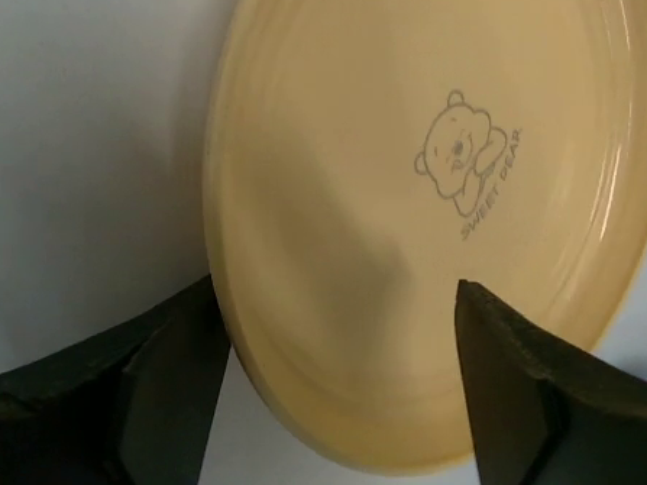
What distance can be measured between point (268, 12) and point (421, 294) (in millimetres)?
100

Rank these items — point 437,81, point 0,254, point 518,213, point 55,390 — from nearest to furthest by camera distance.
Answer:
point 55,390, point 0,254, point 437,81, point 518,213

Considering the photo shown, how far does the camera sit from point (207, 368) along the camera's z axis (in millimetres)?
133

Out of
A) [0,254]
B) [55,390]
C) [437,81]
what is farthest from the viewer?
[437,81]

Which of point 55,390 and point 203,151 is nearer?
point 55,390

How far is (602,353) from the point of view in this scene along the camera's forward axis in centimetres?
27.8

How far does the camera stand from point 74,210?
5.02 inches

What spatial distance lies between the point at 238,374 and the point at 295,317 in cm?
2.4

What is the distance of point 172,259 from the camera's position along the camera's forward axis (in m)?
0.143

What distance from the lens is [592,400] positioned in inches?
2.67

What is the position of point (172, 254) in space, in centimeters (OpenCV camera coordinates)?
(-3.7, 0.3, 14.2)

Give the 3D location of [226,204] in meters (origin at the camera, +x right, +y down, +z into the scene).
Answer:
(-0.022, -0.009, 0.132)

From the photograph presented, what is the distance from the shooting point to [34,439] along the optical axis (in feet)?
0.215

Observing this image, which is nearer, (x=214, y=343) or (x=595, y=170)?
(x=214, y=343)

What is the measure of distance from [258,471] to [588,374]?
0.120 metres

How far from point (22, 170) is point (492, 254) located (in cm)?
15.0

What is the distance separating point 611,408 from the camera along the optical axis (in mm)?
62

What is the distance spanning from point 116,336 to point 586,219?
0.620 feet

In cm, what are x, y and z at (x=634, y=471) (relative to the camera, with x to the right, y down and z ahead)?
(2.9, 2.1, 5.1)

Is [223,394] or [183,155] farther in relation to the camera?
[223,394]

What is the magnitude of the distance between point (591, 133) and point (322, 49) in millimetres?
126

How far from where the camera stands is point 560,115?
0.670 feet

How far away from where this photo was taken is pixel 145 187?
0.134 meters
